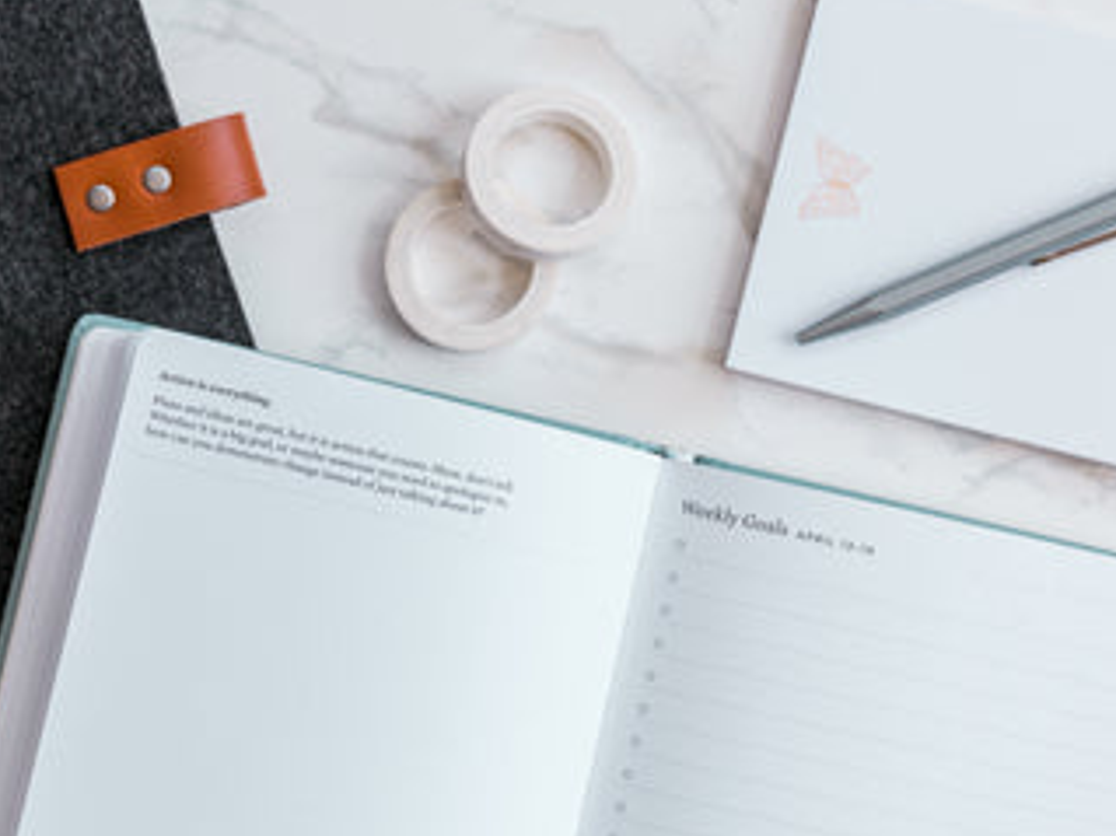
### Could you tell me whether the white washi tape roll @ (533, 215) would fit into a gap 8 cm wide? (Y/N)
Y

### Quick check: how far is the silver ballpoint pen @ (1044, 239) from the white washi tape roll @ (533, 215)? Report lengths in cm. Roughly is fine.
It's about 14 cm.

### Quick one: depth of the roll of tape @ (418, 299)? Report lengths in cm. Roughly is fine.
60 cm.

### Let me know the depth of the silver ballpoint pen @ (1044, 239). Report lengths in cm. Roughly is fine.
Roughly 59 cm.

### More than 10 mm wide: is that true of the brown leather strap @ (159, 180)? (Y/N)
Y

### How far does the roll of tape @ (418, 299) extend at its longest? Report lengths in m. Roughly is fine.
close to 0.05 m

